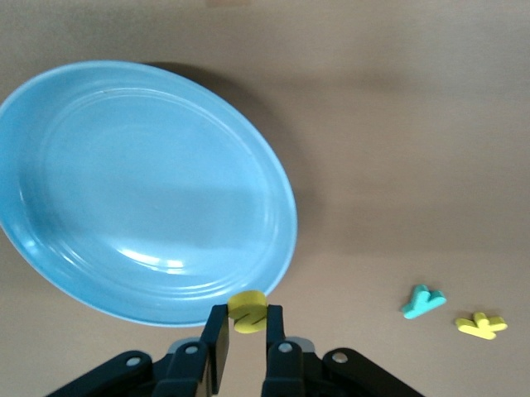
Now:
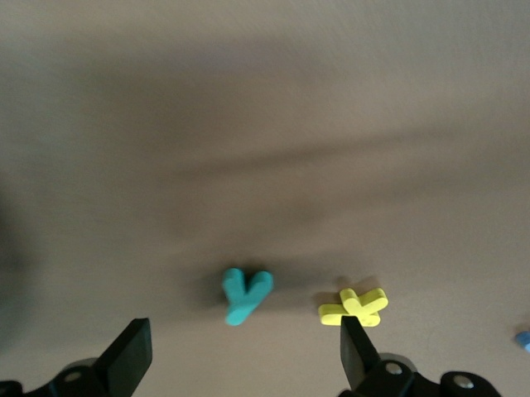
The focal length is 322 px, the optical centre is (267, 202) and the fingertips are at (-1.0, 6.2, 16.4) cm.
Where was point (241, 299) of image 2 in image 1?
[422, 304]
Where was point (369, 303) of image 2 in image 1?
[494, 325]
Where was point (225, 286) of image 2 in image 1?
[417, 295]
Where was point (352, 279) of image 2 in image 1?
[486, 307]
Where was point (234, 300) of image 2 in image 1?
[417, 304]
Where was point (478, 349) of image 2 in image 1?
out of view
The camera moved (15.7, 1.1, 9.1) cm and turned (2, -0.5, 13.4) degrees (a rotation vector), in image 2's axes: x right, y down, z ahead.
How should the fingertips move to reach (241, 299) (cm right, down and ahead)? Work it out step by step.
In image 1: (422, 304)
Lens distortion: small
Without the rotation = (422, 304) rotated by (-2, 0.5, -13.4) degrees = (448, 277)
Disparity in x = 448 - 241 = 207 px
Pixels from centre = 448 - 267 = 181 px
Depth = (focal length · move right - pixels from centre · move ahead) / disparity = (322 · 15.7 - 181 · 9.1) / 207 = (5055.4 - 1647.1) / 207 = 3408.3 / 207 = 16.5 cm
Right of the camera = (x - centre x) · depth / focal length = (241 - 267) · 16.5 / 322 = -1.3 cm
Down from the camera = (y - centre y) · depth / focal length = (299 - 202) · 16.5 / 322 = 5.0 cm
Offset = (right, down, depth) - fingertips = (-1.3, 5.0, 16.5) - (-1.0, 6.2, 16.4) = (-0.3, -1.2, 0.1) cm
Between the fingers? maybe
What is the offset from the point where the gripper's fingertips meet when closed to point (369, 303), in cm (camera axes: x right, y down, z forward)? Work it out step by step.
In image 1: (494, 325)
Lens distortion: small
Without the rotation = (494, 325) rotated by (-2, 0.5, -13.4) degrees = (525, 281)
Disparity in x = 525 - 369 = 156 px
Pixels from centre = 525 - 267 = 258 px
Depth = (focal length · move right - pixels from centre · move ahead) / disparity = (322 · 15.7 - 258 · 9.1) / 156 = (5055.4 - 2347.8) / 156 = 2707.6 / 156 = 17.4 cm
Right of the camera = (x - centre x) · depth / focal length = (369 - 267) · 17.4 / 322 = 5.5 cm
Down from the camera = (y - centre y) · depth / focal length = (303 - 202) · 17.4 / 322 = 5.5 cm
Offset = (right, down, depth) - fingertips = (5.5, 5.5, 17.4) - (-1.0, 6.2, 16.4) = (6.5, -0.7, 1.0) cm
Between the fingers? no
